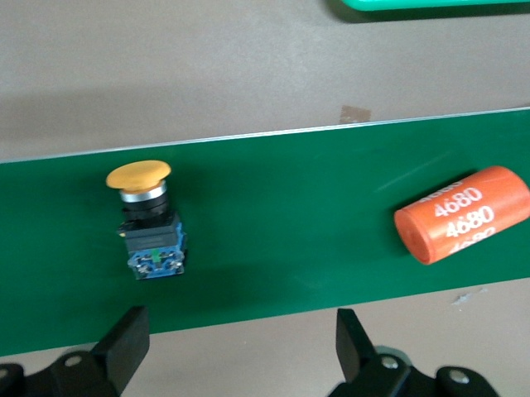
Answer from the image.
Operator: Moving the orange cylinder horizontally to reach the green tray at pixel (286, 212): right or left?
Robot: Left.
Operator: Avoiding the orange cylinder: gripper up or down in frame?
Robot: Down.
